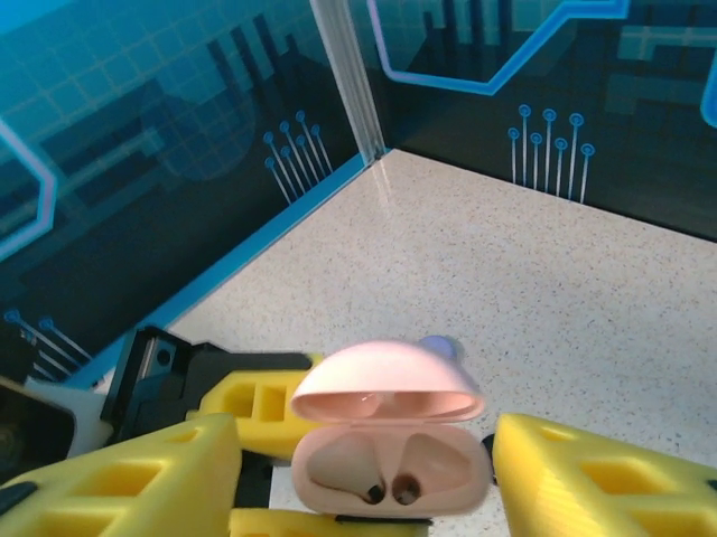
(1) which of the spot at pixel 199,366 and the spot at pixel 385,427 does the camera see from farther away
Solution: the spot at pixel 199,366
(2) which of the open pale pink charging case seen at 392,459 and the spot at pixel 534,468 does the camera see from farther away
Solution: the open pale pink charging case seen at 392,459
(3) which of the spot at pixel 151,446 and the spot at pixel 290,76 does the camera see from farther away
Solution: the spot at pixel 290,76
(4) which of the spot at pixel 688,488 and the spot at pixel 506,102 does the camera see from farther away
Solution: the spot at pixel 506,102
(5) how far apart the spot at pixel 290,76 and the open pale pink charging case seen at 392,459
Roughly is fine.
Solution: 75 cm
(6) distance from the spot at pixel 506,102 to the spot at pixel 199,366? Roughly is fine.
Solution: 61 cm
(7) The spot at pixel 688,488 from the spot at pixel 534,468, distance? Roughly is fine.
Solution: 2 cm
